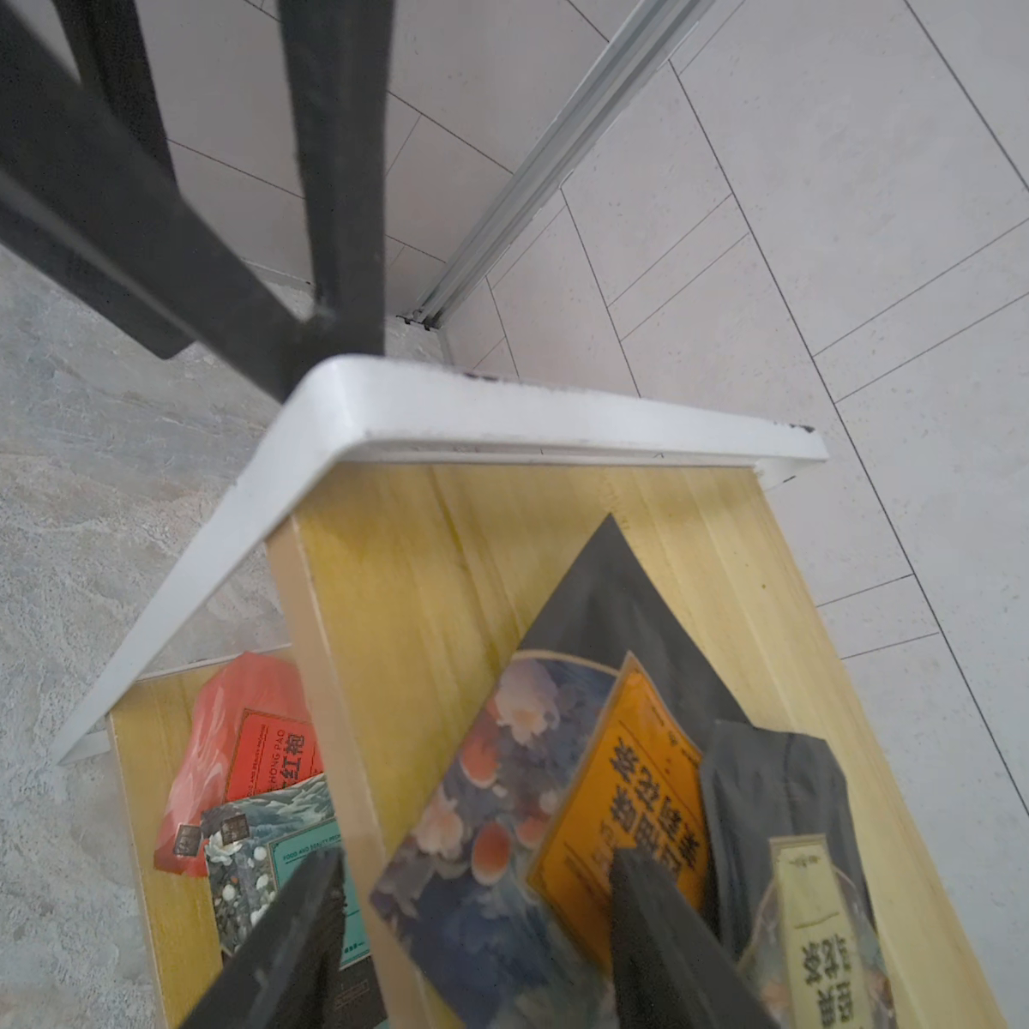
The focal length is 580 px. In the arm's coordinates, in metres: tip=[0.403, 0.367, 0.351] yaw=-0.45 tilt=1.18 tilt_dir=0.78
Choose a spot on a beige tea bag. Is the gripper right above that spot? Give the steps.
Beige tea bag: at (822, 925)
Where the gripper would land: (477, 875)
Offset right in the picture ≈ 0.078 m
Offset up in the picture ≈ -0.005 m
Picture right, in the arm's axes = (cos(yaw), sin(yaw)) = (cos(-0.45), sin(-0.45)) = (0.900, -0.435)
Picture up, in the arm's axes = (-sin(yaw), cos(yaw)) = (0.435, 0.900)
Move = offset right * picture right + offset up * picture up = 0.078 * (0.900, -0.435) + (-0.005) * (0.435, 0.900) = (0.068, -0.038) m
Target = tip + move = (0.403, 0.367) + (0.068, -0.038) = (0.471, 0.329) m
Length of the move = sqrt(0.068^2 + (-0.038)^2) = 0.078 m
Lined up (within 0.02 m)? 0.078 >= 0.02, so no
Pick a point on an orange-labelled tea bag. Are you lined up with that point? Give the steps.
Orange-labelled tea bag: at (575, 801)
Where the gripper would land: (477, 875)
Offset right in the picture ≈ 0.006 m
Offset up in the picture ≈ 0.008 m
Picture right, in the arm's axes = (cos(yaw), sin(yaw)) = (cos(-0.45), sin(-0.45)) = (0.900, -0.435)
Picture up, in the arm's axes = (-sin(yaw), cos(yaw)) = (0.435, 0.900)
Move = offset right * picture right + offset up * picture up = 0.006 * (0.900, -0.435) + 0.008 * (0.435, 0.900) = (0.009, 0.005) m
Target = tip + move = (0.403, 0.367) + (0.009, 0.005) = (0.412, 0.372) m
Length of the move = sqrt(0.009^2 + 0.005^2) = 0.010 m
Lined up (within 0.02 m)? 0.010 < 0.02, so yes
